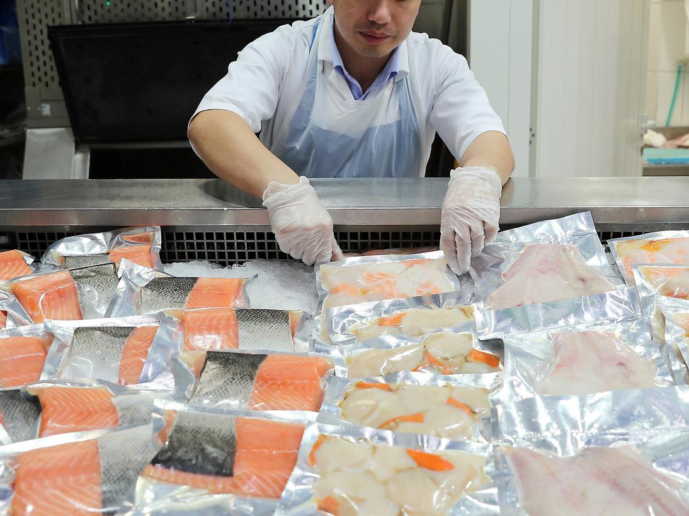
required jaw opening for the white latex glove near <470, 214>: 8.4 cm.
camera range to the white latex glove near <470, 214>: 145.9 cm.
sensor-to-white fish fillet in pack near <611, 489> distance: 100.4 cm.
